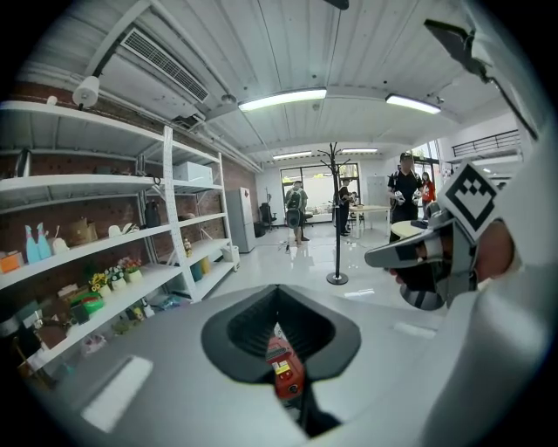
Prompt: What's the depth of the spot at [357, 298] in this frame in m? Roughly is fine. Leave out the unit.
Response: 1.1

Prompt: Camera-to-spot at [203, 148] range in m? Roughly is fine. Leave out the unit.
Response: 2.2

Prompt: What's the 3D distance the spot at [374, 223] to the spot at [223, 235] in m? Roughly is fine. Leave out the unit.
Response: 5.1

Prompt: Camera distance of the spot at [159, 268] in m? Roughly is fine. Leave out the unit.
Response: 1.0

Prompt: how about the spot at [223, 235], is it farther than 5.1 metres from the camera
Response: No.

Prompt: Depth reading at the spot at [374, 223] in m? Roughly is fine. Leave out the unit.
Response: 4.3

Prompt: Is the spot at [183, 208] in excess of 0.84 metres from the lens?
Response: Yes.

Prompt: How far does the camera sit from the spot at [342, 122] in m? Roughly is fine. Leave out the unit.
Response: 2.4

